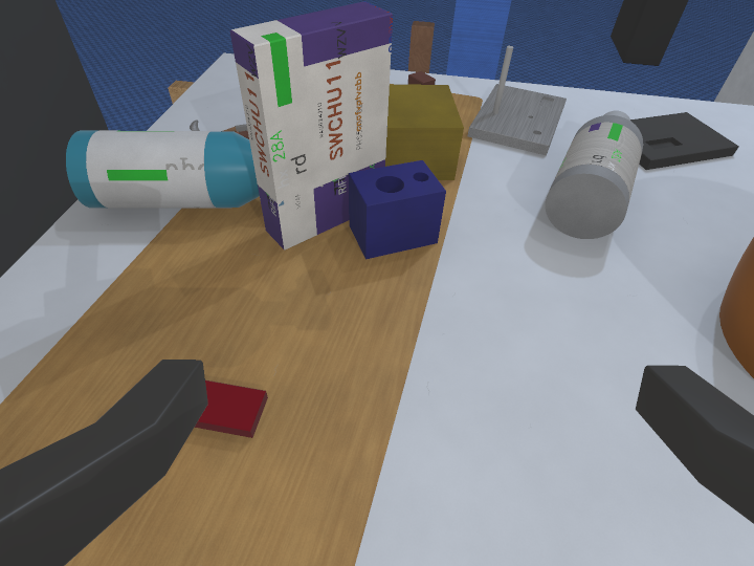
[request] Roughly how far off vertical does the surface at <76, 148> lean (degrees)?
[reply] 65
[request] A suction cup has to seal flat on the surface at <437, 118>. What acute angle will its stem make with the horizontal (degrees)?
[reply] 90
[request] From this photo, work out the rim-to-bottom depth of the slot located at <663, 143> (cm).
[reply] 0.5
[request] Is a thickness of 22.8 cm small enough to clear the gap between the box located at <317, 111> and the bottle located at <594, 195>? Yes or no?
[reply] no
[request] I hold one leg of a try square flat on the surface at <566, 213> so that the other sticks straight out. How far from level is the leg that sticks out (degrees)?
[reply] 0
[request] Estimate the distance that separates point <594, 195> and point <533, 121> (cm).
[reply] 18.1
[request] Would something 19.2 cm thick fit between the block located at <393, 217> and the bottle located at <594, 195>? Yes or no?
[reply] no
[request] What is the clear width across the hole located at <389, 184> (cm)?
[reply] 2.2
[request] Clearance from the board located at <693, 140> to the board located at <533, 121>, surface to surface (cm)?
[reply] 4.7
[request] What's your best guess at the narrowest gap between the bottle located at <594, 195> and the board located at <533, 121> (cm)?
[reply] 2.5
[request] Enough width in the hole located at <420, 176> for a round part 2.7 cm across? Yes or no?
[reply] no
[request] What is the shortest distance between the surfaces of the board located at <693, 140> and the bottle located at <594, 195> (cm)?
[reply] 1.8
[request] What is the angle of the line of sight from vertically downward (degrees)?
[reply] 44
